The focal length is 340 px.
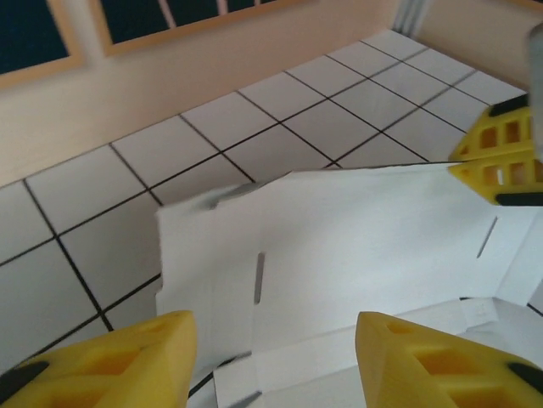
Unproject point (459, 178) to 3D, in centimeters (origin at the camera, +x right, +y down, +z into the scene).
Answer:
(10.7, -1.6, 18.9)

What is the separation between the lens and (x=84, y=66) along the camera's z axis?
1.128ft

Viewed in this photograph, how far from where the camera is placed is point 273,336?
25.2 centimetres

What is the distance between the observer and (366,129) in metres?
0.466

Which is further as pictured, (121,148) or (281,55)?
(281,55)

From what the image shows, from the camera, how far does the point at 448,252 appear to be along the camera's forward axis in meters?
0.263

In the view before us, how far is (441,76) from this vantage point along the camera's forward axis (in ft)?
1.890

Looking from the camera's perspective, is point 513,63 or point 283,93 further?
point 513,63

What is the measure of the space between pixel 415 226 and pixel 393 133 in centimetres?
27.1

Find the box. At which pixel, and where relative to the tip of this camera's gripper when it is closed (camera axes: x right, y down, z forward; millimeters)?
(356, 238), offset (54, -13, 122)

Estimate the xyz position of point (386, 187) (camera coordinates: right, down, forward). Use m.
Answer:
(0.067, -0.011, 0.193)

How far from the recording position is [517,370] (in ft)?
0.201

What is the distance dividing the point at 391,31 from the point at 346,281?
2.075ft

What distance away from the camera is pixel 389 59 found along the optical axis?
603 millimetres

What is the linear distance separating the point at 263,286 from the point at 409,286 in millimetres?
136

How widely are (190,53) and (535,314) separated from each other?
1.519ft

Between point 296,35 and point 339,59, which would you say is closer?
point 296,35

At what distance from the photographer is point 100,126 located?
1.295 feet
